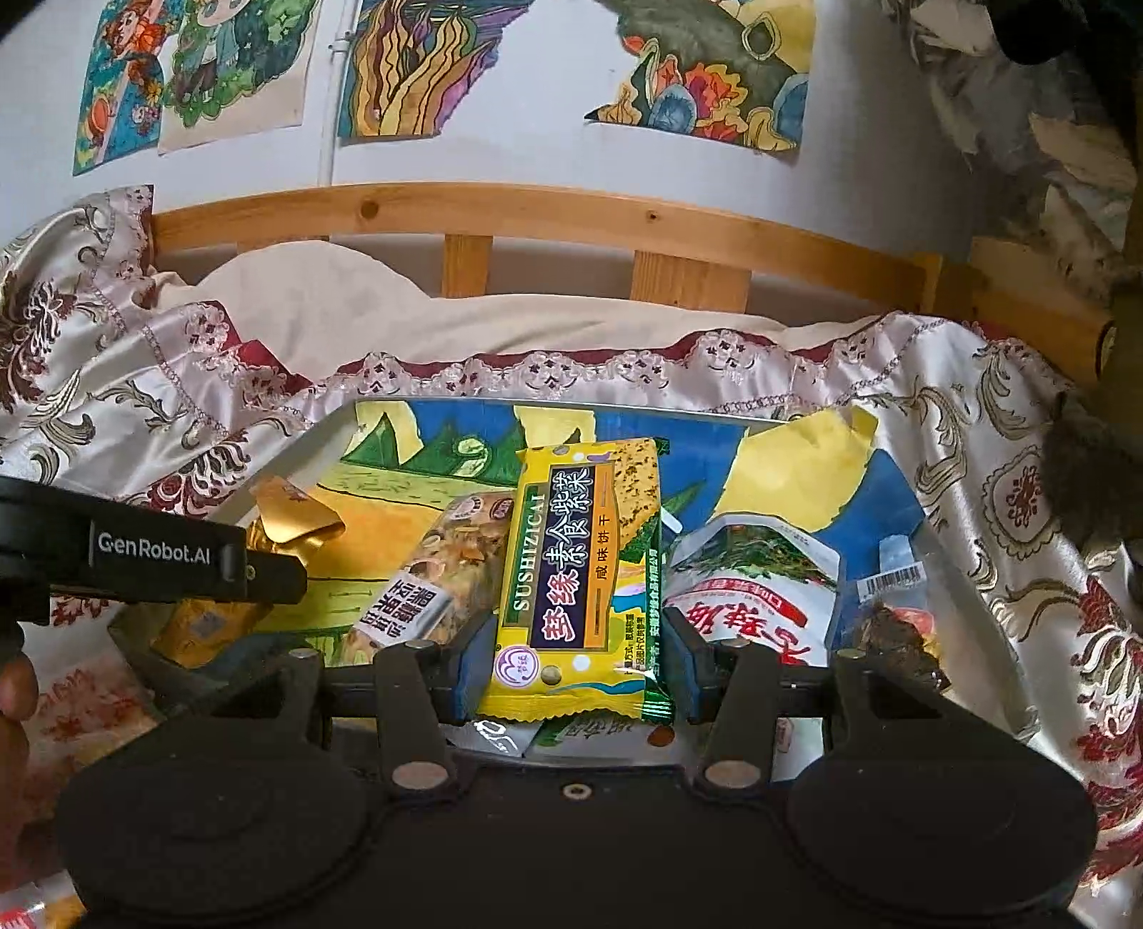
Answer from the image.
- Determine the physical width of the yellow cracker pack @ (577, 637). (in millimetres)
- about 44 mm
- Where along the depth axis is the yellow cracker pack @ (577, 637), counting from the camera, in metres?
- about 0.137 m
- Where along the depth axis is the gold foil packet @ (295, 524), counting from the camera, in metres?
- about 0.185 m
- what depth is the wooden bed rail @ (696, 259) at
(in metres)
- about 0.478 m
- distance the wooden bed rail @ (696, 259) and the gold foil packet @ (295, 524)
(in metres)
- about 0.440 m
